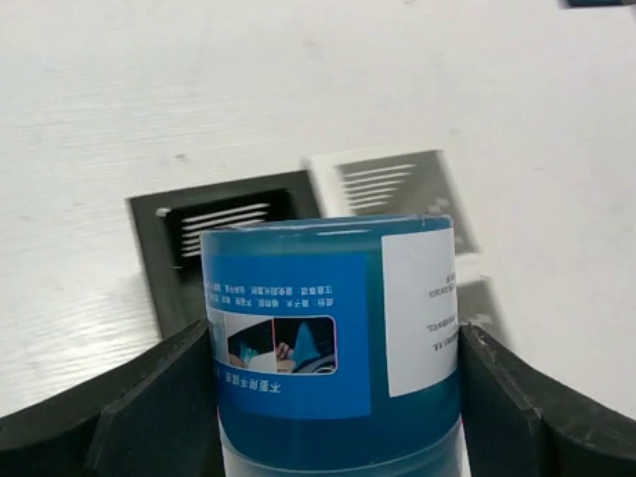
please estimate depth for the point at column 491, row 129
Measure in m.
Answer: 0.549 m
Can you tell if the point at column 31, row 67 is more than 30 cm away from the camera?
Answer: Yes
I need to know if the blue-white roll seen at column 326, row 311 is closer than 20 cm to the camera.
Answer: Yes
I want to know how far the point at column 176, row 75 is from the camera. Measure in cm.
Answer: 48.9 cm
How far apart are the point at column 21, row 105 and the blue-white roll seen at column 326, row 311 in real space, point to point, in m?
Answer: 0.427 m
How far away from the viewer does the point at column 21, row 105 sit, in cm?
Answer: 44.9 cm
